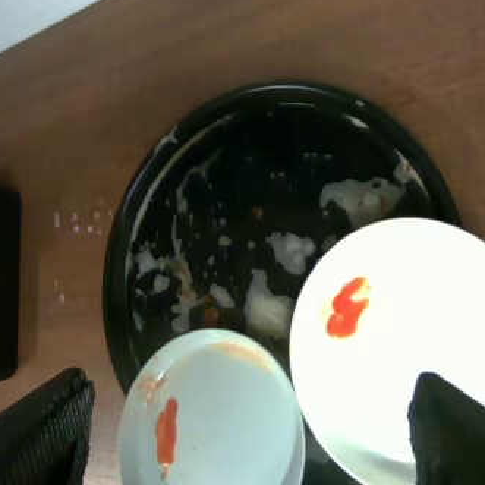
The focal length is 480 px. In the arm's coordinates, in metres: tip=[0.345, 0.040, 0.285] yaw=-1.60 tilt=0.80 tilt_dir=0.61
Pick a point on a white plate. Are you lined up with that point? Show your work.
White plate: at (427, 346)
Going straight down, the gripper lands at: (458, 335)
Error right in the image ~ -0.022 m
Error up in the image ~ -0.009 m
Image right, in the arm's axes = (cos(yaw), sin(yaw)) = (cos(-1.60), sin(-1.60)) = (-0.029, -1.000)
Image up, in the arm's axes = (-sin(yaw), cos(yaw)) = (1.000, -0.029)
Move = error right * image right + error up * image up = -0.022 * (-0.029, -1.000) + (-0.009) * (1.000, -0.029) = (-0.008, 0.022) m
New position = tip + move = (0.345, 0.040) + (-0.008, 0.022) = (0.337, 0.062) m
Distance to move = sqrt((-0.008)**2 + 0.022**2) = 0.023 m
Lined up (within 0.02 m)? 0.023 >= 0.02, so no
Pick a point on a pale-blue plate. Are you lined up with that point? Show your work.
Pale-blue plate: at (216, 419)
Going straight down, the gripper lands at: (458, 335)
Error right in the image ~ -0.208 m
Error up in the image ~ -0.081 m
Image right, in the arm's axes = (cos(yaw), sin(yaw)) = (cos(-1.60), sin(-1.60)) = (-0.029, -1.000)
Image up, in the arm's axes = (-sin(yaw), cos(yaw)) = (1.000, -0.029)
Move = error right * image right + error up * image up = -0.208 * (-0.029, -1.000) + (-0.081) * (1.000, -0.029) = (-0.075, 0.210) m
New position = tip + move = (0.345, 0.040) + (-0.075, 0.210) = (0.270, 0.250) m
Distance to move = sqrt((-0.075)**2 + 0.210**2) = 0.223 m
Lined up (within 0.02 m)? 0.223 >= 0.02, so no
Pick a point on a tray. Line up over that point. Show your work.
Tray: at (128, 251)
Going straight down, the gripper lands at: (458, 335)
Error right in the image ~ -0.333 m
Error up in the image ~ 0.079 m
Image right, in the arm's axes = (cos(yaw), sin(yaw)) = (cos(-1.60), sin(-1.60)) = (-0.029, -1.000)
Image up, in the arm's axes = (-sin(yaw), cos(yaw)) = (1.000, -0.029)
Move = error right * image right + error up * image up = -0.333 * (-0.029, -1.000) + 0.079 * (1.000, -0.029) = (0.089, 0.331) m
New position = tip + move = (0.345, 0.040) + (0.089, 0.331) = (0.434, 0.371) m
Distance to move = sqrt(0.089**2 + 0.331**2) = 0.343 m
Lined up already (within 0.02 m)? 0.343 >= 0.02, so no
